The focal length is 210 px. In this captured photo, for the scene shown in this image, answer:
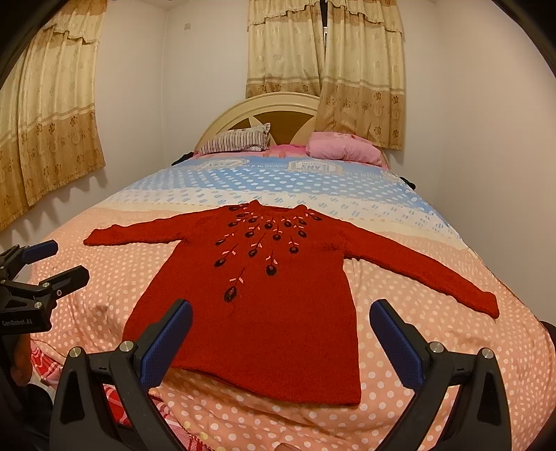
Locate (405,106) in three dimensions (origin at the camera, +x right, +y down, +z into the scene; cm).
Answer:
(117.1, -124.8, 146.2)

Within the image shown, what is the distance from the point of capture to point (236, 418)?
0.669 feet

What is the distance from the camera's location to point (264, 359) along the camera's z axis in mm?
236

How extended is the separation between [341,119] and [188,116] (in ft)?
5.283

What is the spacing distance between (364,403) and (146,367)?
0.800 ft

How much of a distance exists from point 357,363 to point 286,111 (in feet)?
6.543

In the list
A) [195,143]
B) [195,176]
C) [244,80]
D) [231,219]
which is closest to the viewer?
[231,219]

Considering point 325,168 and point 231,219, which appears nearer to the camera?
point 231,219

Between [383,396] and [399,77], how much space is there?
87.55 inches

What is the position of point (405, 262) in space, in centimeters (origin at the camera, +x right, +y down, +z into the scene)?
(26.5, 4.9, 39.6)

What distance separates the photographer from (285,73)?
1548 millimetres

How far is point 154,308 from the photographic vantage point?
297 millimetres

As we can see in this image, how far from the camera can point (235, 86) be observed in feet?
5.582

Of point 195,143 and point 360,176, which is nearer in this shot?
point 360,176

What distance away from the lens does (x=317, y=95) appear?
1.622 meters

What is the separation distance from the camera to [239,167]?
3.721ft

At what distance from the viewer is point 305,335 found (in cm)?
26.5
